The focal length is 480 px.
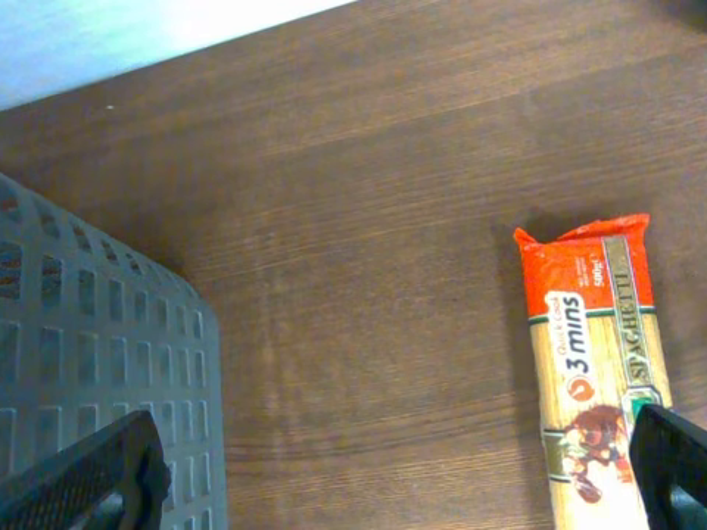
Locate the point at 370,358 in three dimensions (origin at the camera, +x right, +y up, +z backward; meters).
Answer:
(0.014, -0.074, -0.381)

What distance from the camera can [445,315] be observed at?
37.2cm

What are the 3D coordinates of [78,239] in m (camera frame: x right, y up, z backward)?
(-0.142, 0.013, -0.262)

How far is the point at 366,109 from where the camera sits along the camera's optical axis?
44.0cm

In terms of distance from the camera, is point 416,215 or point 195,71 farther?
point 195,71

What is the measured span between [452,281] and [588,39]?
0.802 ft

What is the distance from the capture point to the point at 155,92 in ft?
1.699

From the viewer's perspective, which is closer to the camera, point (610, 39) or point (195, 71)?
point (610, 39)

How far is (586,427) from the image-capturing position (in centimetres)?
29.2

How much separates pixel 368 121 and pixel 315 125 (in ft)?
0.168

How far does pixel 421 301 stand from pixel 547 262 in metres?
0.102

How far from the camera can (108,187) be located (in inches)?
19.79

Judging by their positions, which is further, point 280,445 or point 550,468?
point 280,445

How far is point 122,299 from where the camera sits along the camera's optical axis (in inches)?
11.40

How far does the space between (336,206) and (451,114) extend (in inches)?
5.11

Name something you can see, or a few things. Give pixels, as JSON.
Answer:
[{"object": "grey mesh basket", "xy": [59, 367]}]

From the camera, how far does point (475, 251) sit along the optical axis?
0.378 meters

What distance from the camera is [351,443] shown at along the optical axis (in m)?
0.369
